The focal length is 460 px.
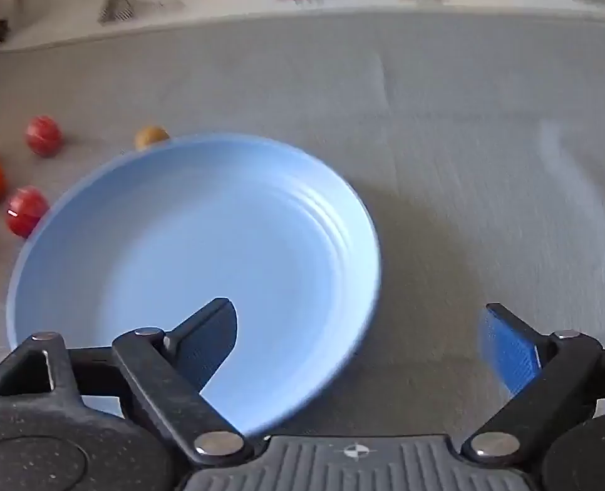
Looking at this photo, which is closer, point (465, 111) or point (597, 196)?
point (597, 196)

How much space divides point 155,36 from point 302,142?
0.270m

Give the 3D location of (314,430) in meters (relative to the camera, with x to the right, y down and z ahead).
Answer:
(0.003, 0.081, 0.194)

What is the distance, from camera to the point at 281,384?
205mm

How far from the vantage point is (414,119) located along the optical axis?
330 mm

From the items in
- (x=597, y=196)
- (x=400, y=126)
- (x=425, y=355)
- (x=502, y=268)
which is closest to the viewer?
(x=425, y=355)

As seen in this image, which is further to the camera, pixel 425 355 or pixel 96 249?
pixel 96 249

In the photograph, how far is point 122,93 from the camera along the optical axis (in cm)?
39.4

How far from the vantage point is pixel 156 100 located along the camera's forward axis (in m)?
0.378

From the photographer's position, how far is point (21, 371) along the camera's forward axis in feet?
0.256

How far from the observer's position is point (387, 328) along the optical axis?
224 millimetres

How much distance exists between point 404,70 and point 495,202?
0.165 metres

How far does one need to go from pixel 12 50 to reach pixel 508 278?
2.023ft

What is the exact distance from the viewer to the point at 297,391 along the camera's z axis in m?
0.188

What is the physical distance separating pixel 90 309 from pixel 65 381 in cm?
18.2

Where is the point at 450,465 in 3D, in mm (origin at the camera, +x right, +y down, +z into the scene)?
(18, 29, 55)

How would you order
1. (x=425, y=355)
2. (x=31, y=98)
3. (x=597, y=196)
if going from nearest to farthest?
(x=425, y=355) < (x=597, y=196) < (x=31, y=98)

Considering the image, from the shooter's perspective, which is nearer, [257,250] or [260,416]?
[260,416]

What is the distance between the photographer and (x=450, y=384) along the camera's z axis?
0.659 feet

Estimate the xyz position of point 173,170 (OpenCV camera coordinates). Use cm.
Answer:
(-8.3, -4.6, 29.0)

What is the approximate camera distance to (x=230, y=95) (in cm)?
37.2

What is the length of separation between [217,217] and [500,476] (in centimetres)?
24.1

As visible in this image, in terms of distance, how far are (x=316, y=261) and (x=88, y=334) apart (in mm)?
130
